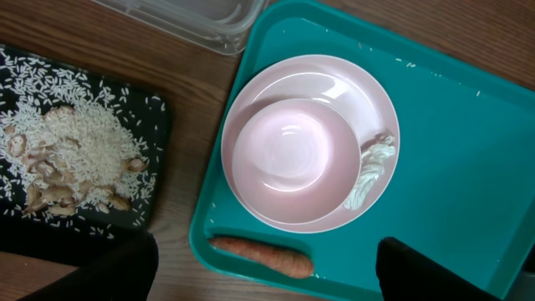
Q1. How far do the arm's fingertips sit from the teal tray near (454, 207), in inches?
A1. 13.1 inches.

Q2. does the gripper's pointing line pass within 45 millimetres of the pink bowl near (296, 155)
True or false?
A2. False.

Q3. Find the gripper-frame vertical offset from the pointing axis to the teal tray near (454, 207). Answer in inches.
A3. Down: 5.4 inches.

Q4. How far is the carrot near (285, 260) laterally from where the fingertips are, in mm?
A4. Right: 20 millimetres.

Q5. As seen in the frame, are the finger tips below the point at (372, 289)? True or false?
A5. False.

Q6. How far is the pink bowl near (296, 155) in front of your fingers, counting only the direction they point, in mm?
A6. 189 millimetres.

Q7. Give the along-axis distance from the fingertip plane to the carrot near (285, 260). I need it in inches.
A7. 5.8 inches.

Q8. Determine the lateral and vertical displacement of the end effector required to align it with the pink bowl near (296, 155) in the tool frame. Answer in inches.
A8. Right: 1.2 inches, down: 2.4 inches.

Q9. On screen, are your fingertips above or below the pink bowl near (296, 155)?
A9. Below.

